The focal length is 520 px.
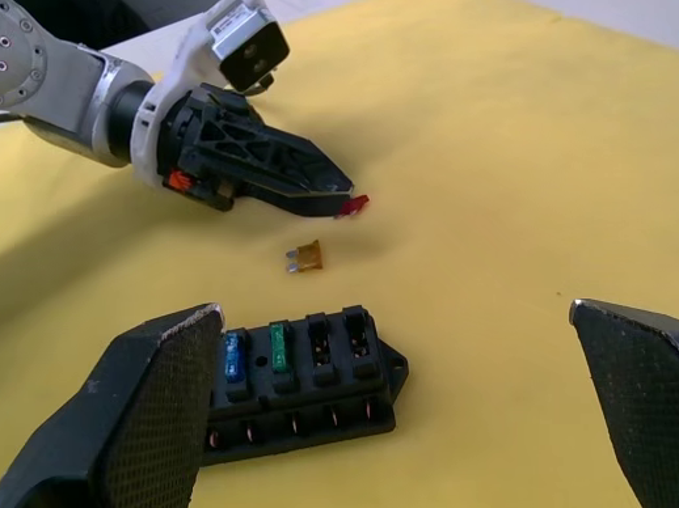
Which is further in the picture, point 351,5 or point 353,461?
point 351,5

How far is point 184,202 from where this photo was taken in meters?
0.325

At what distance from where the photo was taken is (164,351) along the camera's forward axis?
0.243 ft

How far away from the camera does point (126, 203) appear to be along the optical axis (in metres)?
0.333

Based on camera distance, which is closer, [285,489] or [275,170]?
[285,489]

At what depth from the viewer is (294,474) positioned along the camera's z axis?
193mm

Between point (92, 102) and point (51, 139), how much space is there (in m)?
0.043

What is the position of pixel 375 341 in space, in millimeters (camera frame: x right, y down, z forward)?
(14, 34, 199)

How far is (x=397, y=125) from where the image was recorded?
35.7cm

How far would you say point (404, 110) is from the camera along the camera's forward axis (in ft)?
1.215

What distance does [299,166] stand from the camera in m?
0.280

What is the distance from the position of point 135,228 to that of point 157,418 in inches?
10.42

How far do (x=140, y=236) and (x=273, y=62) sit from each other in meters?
0.127

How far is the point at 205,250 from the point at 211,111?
0.076 metres

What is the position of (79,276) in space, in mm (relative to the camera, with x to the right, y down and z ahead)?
(-146, 13, 290)

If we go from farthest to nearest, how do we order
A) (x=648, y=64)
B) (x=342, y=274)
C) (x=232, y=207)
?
1. (x=648, y=64)
2. (x=232, y=207)
3. (x=342, y=274)

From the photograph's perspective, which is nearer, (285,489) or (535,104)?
(285,489)

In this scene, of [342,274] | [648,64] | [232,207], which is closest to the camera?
[342,274]

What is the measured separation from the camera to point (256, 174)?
0.279m

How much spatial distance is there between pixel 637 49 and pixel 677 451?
1.373ft

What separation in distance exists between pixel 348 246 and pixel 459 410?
0.357 feet

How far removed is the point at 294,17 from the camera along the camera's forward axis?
55.7 cm

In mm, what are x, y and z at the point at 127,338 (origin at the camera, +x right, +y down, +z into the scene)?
(-31, 12, 76)
